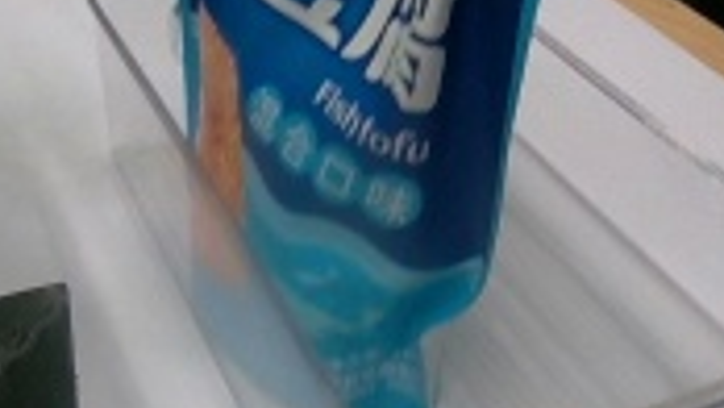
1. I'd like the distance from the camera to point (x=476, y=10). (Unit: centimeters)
About 19.6cm from the camera.
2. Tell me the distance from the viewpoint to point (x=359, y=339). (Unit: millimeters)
Looks like 249mm.
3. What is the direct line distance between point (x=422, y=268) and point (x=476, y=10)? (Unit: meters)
0.066m
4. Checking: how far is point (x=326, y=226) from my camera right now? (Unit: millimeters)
Around 235mm.
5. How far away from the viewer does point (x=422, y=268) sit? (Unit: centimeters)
I'd say 22.8cm.
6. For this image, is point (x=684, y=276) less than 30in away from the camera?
yep
